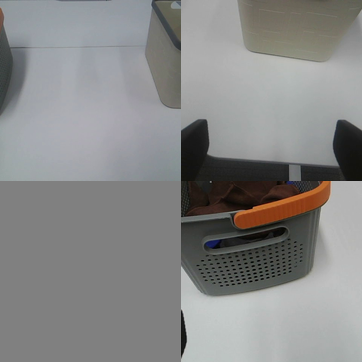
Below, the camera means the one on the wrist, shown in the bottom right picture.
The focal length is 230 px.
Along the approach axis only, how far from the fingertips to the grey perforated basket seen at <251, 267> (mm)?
244 mm more.
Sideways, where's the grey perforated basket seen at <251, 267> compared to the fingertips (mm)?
From here, 32 mm to the left.
